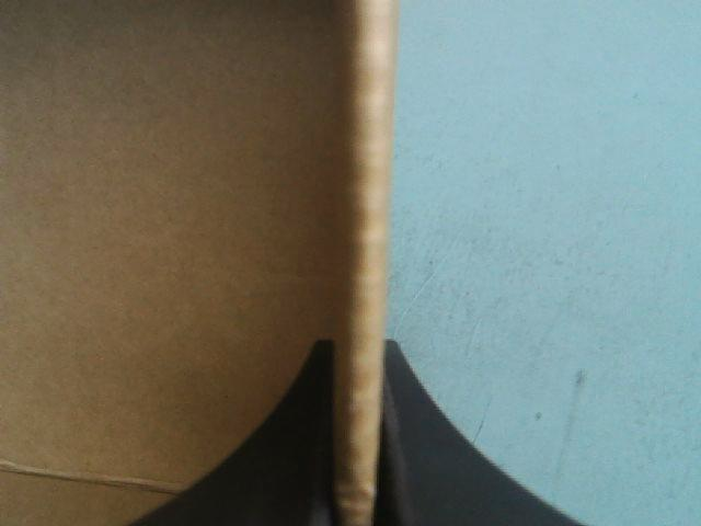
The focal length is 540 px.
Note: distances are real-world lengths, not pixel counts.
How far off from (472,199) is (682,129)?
0.165 metres

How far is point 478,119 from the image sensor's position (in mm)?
384

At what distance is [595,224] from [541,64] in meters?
0.124

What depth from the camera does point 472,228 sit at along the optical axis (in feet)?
1.196

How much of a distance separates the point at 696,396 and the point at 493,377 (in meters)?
0.130

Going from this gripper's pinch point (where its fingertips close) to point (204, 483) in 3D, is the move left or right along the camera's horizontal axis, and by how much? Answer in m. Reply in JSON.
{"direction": "left", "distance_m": 0.019}

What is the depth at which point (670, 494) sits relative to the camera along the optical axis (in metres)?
0.331

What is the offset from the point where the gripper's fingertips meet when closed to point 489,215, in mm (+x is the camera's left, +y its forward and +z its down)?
(-93, 245, -47)

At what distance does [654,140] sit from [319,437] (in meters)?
0.391

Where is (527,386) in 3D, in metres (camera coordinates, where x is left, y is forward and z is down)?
(-0.112, 0.342, 0.093)

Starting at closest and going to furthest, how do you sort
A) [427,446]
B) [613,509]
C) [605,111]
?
[427,446]
[613,509]
[605,111]

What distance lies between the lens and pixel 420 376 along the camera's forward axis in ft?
1.114

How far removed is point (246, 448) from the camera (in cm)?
7.7

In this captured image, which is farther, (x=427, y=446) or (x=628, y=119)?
(x=628, y=119)

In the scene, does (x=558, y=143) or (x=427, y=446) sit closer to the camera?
(x=427, y=446)

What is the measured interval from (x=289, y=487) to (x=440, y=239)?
0.303 m

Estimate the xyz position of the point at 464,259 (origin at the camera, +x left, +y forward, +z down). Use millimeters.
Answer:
(-77, 359, 14)

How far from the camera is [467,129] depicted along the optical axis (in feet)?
1.252

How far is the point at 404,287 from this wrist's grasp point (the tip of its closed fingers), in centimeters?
23.2

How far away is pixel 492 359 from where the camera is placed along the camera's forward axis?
344mm

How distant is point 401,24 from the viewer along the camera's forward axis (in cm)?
39.8

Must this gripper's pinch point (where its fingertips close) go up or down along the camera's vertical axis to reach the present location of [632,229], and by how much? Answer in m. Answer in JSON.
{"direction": "up", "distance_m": 0.038}

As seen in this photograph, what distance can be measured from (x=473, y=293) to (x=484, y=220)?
0.050m

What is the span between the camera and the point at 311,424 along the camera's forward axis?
0.084 m

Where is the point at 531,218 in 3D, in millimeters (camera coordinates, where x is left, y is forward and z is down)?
(-124, 369, -13)

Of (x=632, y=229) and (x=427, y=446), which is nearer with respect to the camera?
(x=427, y=446)

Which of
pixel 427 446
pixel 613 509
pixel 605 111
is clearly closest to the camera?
pixel 427 446
